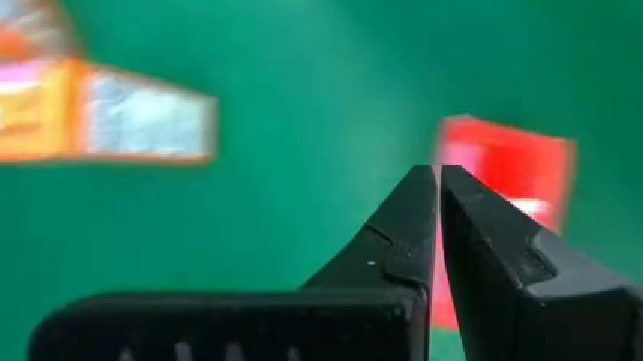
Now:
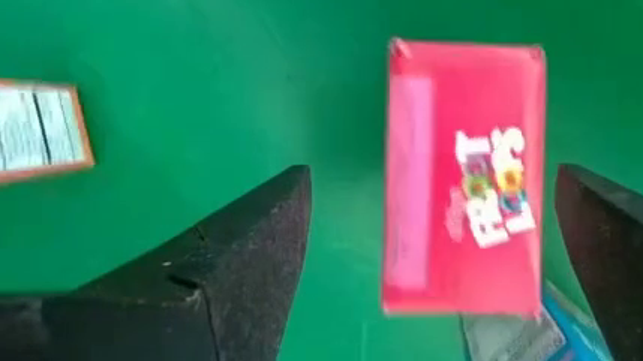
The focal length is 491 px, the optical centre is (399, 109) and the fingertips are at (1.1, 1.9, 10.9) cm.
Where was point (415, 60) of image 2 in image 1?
[469, 132]
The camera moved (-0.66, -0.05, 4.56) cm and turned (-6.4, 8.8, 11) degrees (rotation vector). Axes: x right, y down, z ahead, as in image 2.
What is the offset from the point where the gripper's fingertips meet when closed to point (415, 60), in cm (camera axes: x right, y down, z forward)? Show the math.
Same point in image 1: (469, 132)
Lens distortion: small
Corrected for the turn = (469, 132) rotated by (6.4, -8.8, -11) degrees = (391, 71)
Disparity in x = 391 - 415 = -24 px
Pixels from centre = 391 - 399 = -8 px
Depth = (focal length · move right - pixels from centre · move ahead) / disparity = (491 · (-0.66) - (-8) · 4.56) / (-24) = (-324.06 - (-36.48)) / (-24) = -287.58 / (-24) = 12.0 cm
Right of the camera = (x - centre x) · depth / focal length = (415 - 399) · 12.0 / 491 = 0.4 cm
Down from the camera = (y - centre y) · depth / focal length = (60 - 109) · 12.0 / 491 = -1.2 cm
From the fingertips = (right, down, depth) - fingertips = (0.4, -1.2, 12.0) - (1.1, 1.9, 10.9) = (-0.7, -3.1, 1.1) cm
Would closing now pinch that exact spot? no
